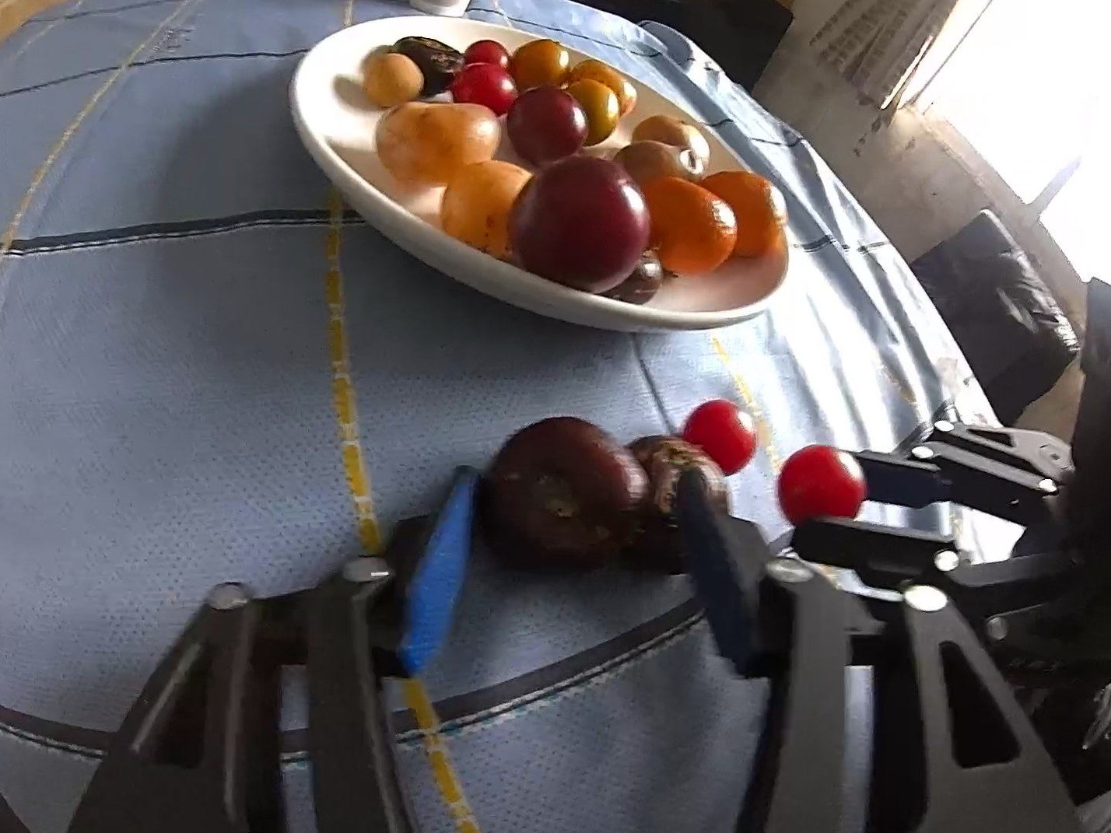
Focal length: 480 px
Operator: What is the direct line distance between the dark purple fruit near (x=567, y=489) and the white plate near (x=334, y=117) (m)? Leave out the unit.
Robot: 0.169
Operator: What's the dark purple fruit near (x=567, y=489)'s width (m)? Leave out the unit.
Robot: 0.039
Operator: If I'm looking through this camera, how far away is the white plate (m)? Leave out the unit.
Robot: 0.159
